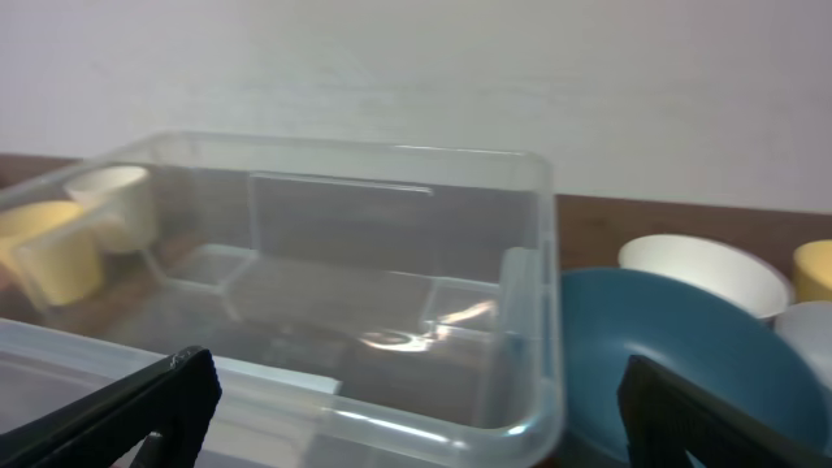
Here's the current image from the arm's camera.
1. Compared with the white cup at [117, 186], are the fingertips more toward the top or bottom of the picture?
bottom
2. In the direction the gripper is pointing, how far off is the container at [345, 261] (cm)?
31.2
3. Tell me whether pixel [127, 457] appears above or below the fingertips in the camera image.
below
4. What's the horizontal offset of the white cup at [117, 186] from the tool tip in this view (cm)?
27.3 to the left
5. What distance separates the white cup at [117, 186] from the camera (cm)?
38.5
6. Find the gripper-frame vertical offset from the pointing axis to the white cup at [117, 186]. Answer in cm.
5.0 down
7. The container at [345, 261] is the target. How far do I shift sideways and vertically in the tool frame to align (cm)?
7.1 to the left, then 13.8 down
